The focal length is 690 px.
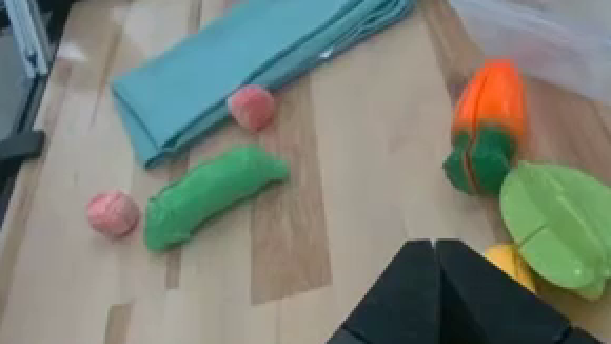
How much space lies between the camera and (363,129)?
0.43 m

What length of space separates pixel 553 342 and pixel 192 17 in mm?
555

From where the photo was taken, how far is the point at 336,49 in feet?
1.59

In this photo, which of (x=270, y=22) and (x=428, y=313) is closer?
(x=428, y=313)

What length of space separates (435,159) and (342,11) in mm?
154

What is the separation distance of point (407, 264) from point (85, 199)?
0.42 meters

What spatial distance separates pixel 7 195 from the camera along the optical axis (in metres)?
0.52

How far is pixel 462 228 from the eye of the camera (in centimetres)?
35.4

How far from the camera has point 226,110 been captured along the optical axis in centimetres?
47.2

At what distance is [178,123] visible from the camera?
0.47 m

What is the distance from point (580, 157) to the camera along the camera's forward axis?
35.6cm

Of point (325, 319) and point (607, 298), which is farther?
point (325, 319)

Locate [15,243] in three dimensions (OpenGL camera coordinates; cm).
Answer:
(-19.1, -4.7, -47.7)

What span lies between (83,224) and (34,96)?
18.3cm

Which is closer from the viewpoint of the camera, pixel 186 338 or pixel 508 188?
pixel 508 188

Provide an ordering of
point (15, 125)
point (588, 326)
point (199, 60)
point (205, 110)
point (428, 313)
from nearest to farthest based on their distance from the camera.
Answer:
point (428, 313) < point (588, 326) < point (205, 110) < point (199, 60) < point (15, 125)

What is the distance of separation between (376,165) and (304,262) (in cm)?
7.3

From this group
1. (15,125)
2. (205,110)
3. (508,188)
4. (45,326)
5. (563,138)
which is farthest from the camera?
(15,125)

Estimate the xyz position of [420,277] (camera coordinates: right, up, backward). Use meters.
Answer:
(0.015, -0.014, -0.088)

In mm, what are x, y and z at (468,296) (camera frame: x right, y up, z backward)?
(20, -15, -83)

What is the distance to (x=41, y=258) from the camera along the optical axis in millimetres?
458

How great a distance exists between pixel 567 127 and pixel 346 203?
13.2cm

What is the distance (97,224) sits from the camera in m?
0.43
